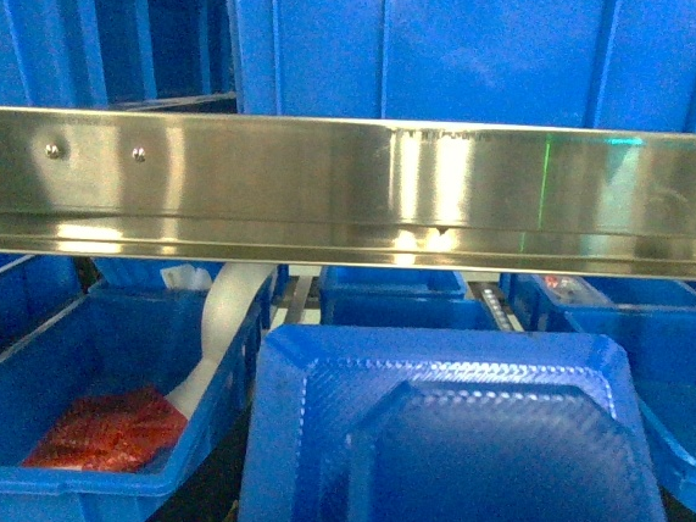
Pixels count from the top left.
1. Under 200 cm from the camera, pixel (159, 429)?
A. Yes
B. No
A
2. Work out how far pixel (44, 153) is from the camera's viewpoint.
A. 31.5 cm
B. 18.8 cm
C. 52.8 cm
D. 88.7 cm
A
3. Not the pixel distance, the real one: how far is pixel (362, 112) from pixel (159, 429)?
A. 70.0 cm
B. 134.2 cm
A
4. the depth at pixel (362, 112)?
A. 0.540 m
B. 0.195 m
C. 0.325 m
C
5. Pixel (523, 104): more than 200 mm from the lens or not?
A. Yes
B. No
A
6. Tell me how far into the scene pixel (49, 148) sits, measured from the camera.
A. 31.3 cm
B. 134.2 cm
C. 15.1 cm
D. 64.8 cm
A
